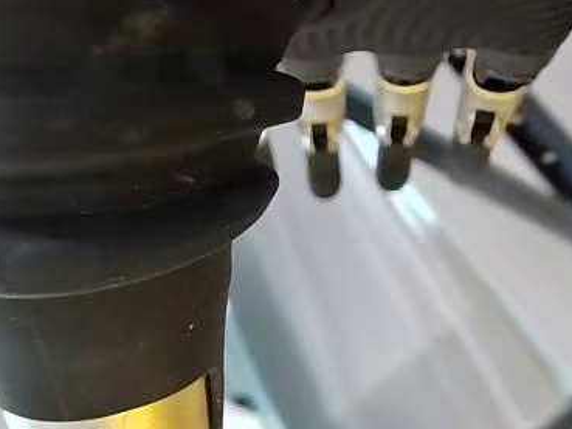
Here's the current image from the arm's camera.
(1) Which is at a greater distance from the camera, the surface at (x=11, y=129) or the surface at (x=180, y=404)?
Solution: the surface at (x=180, y=404)
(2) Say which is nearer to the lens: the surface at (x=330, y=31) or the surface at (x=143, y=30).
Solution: the surface at (x=143, y=30)
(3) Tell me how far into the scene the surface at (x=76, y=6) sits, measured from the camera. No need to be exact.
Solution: about 45 mm
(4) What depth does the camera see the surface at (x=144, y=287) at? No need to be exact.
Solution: about 63 mm
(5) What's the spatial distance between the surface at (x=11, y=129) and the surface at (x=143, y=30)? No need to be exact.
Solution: about 16 mm
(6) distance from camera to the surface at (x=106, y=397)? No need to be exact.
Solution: about 69 mm
